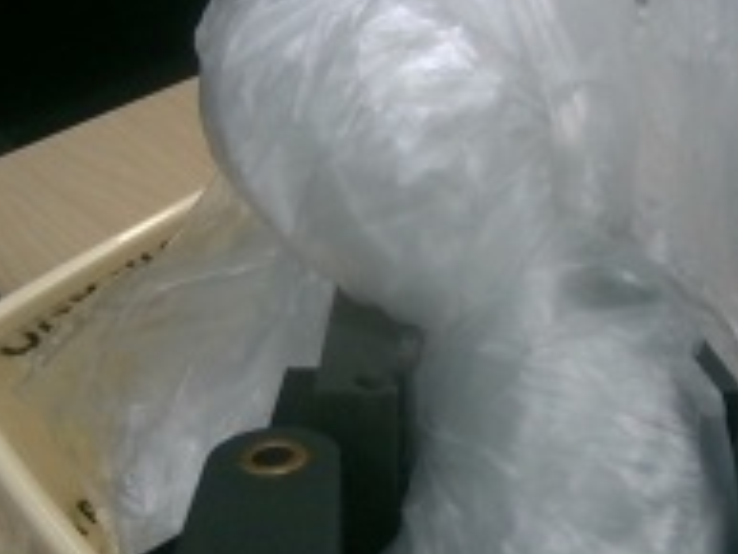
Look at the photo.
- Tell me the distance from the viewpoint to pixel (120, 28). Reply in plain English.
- Approximately 1.4 metres.
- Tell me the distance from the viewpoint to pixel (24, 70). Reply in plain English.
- Approximately 1.4 metres.
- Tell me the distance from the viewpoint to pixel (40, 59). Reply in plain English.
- Approximately 1.4 metres.
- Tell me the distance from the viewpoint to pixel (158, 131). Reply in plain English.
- Approximately 0.6 metres.
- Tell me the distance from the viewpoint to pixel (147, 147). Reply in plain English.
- Approximately 0.6 metres.
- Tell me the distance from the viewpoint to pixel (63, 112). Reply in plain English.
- Approximately 1.4 metres.
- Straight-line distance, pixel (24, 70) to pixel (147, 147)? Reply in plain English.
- 0.9 metres
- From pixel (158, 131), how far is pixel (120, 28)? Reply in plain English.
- roughly 0.9 metres
